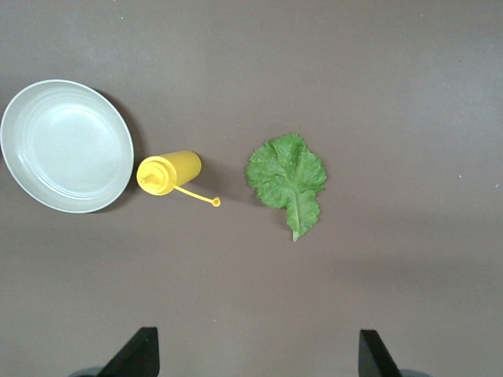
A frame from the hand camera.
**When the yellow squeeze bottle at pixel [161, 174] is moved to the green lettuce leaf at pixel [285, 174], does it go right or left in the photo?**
Right.

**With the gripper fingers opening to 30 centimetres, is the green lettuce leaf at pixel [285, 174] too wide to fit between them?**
No.

